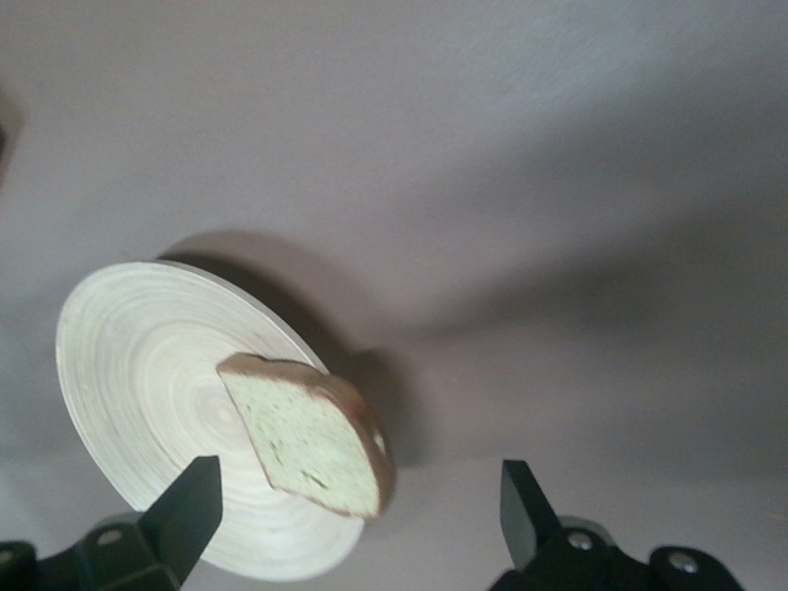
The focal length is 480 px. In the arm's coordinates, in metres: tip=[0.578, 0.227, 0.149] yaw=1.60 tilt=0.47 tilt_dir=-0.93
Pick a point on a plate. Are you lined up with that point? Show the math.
Plate: at (145, 329)
Where the gripper would land: (471, 307)
Error right in the picture ≈ -0.259 m
Error up in the picture ≈ -0.047 m
Picture right, in the arm's axes = (cos(yaw), sin(yaw)) = (cos(1.60), sin(1.60)) = (-0.029, 1.000)
Picture up, in the arm's axes = (-sin(yaw), cos(yaw)) = (-1.000, -0.029)
Move = error right * picture right + error up * picture up = -0.259 * (-0.029, 1.000) + (-0.047) * (-1.000, -0.029) = (0.055, -0.258) m
Target = tip + move = (0.578, 0.227) + (0.055, -0.258) = (0.633, -0.031) m
Length of the move = sqrt(0.055^2 + (-0.258)^2) = 0.264 m
Lined up (within 0.02 m)? 0.264 >= 0.02, so no
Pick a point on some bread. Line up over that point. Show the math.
Bread: at (315, 434)
Where the gripper would land: (471, 307)
Error right in the picture ≈ -0.084 m
Error up in the picture ≈ -0.079 m
Picture right, in the arm's axes = (cos(yaw), sin(yaw)) = (cos(1.60), sin(1.60)) = (-0.029, 1.000)
Picture up, in the arm's axes = (-sin(yaw), cos(yaw)) = (-1.000, -0.029)
Move = error right * picture right + error up * picture up = -0.084 * (-0.029, 1.000) + (-0.079) * (-1.000, -0.029) = (0.081, -0.082) m
Target = tip + move = (0.578, 0.227) + (0.081, -0.082) = (0.659, 0.145) m
Length of the move = sqrt(0.081^2 + (-0.082)^2) = 0.115 m
Lined up to begin with (within 0.02 m)? 0.115 >= 0.02, so no
